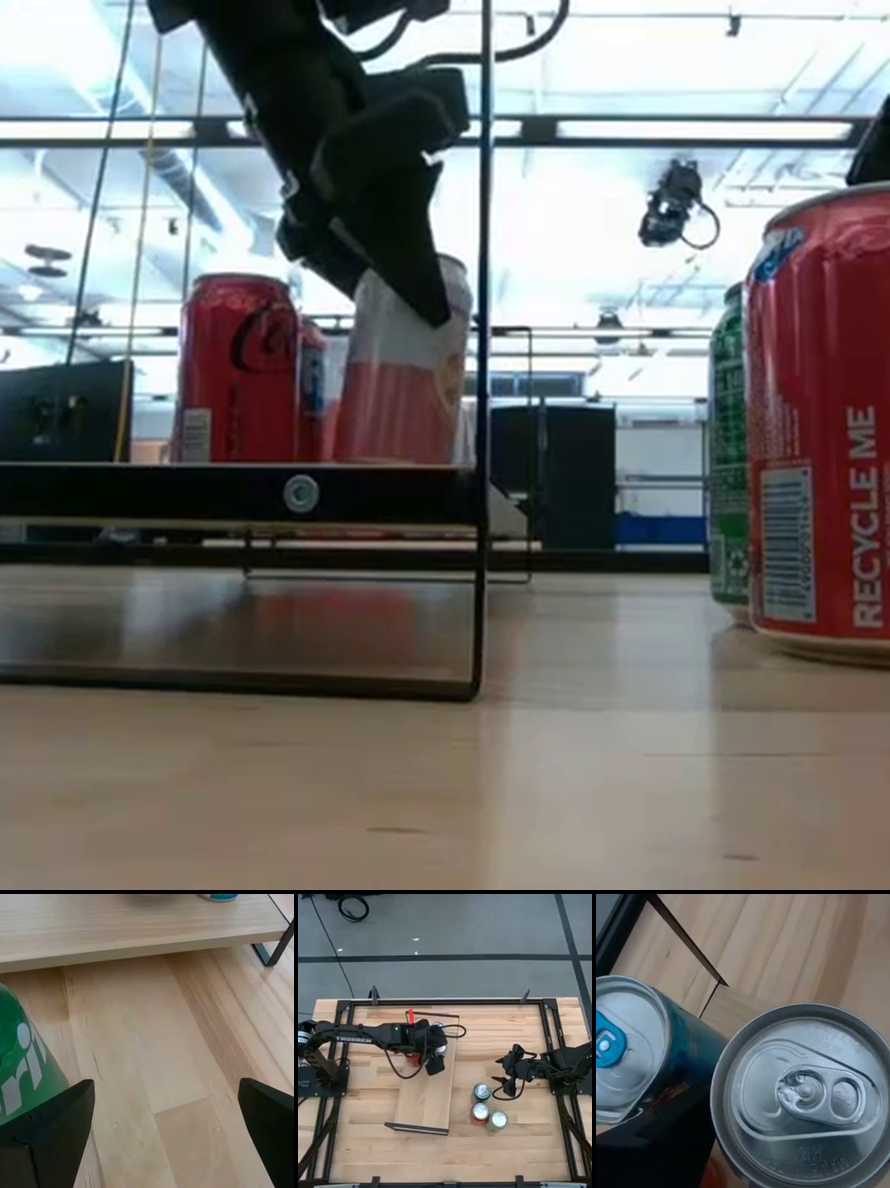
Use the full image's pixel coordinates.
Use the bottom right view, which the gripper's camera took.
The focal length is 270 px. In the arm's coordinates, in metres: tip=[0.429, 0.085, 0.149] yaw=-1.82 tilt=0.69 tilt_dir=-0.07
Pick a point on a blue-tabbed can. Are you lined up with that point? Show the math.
Blue-tabbed can: pixel (602, 1048)
Spot straight below the gripper: (807, 1089)
Error right in the picture ≈ -0.065 m
Error up in the picture ≈ 0.009 m
Picture right, in the arm's axes = (cos(yaw), sin(yaw)) = (cos(-1.82), sin(-1.82)) = (-0.247, -0.969)
Picture up, in the arm's axes = (-sin(yaw), cos(yaw)) = (0.969, -0.247)
Move = error right * picture right + error up * picture up = -0.065 * (-0.247, -0.969) + 0.009 * (0.969, -0.247) = (0.025, 0.061) m
Target = tip + move = (0.429, 0.085) + (0.025, 0.061) = (0.454, 0.146) m
Distance to move = sqrt(0.025^2 + 0.061^2) = 0.066 m
Lined up (within 0.02 m)? 0.066 >= 0.02, so no
